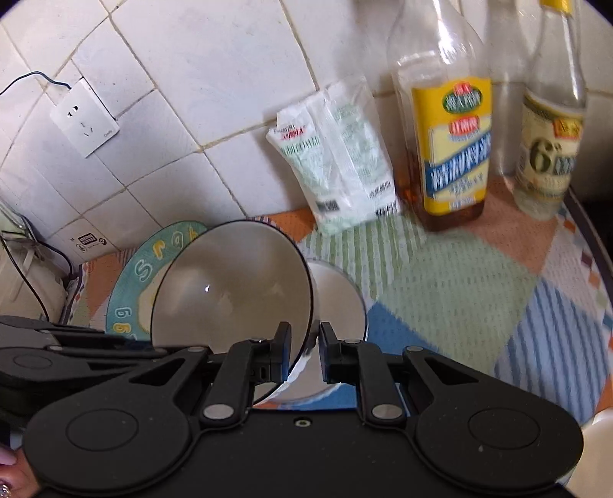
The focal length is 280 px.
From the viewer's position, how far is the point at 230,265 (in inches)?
7.00

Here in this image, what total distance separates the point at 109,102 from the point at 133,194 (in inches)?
6.12

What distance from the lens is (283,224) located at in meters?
0.365

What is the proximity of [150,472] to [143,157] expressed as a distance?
37.0 centimetres

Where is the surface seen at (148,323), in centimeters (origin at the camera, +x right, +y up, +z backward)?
(-19.7, -7.6, -32.2)

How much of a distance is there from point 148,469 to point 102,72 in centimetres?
35.5

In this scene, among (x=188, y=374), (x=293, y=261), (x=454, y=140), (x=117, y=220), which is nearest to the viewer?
(x=188, y=374)

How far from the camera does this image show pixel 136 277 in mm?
374

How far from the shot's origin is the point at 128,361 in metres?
0.109

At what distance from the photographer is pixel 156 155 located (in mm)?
308

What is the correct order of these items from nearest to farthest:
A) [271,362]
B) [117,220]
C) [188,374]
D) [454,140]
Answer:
[188,374] → [271,362] → [454,140] → [117,220]

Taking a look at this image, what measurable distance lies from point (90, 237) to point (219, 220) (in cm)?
30.7

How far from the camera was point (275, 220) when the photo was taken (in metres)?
0.374

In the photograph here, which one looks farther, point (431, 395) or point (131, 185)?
point (131, 185)

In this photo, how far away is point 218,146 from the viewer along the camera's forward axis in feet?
0.981

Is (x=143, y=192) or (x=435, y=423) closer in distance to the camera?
(x=435, y=423)

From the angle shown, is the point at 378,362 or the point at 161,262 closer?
the point at 378,362

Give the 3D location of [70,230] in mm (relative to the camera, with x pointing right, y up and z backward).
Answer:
(-473, 69, -439)

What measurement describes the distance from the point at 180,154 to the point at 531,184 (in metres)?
0.397

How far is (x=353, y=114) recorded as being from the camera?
0.785ft

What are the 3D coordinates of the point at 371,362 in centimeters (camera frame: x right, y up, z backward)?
(2.1, -3.0, -8.3)

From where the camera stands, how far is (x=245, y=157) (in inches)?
12.29

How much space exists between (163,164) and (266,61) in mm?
189
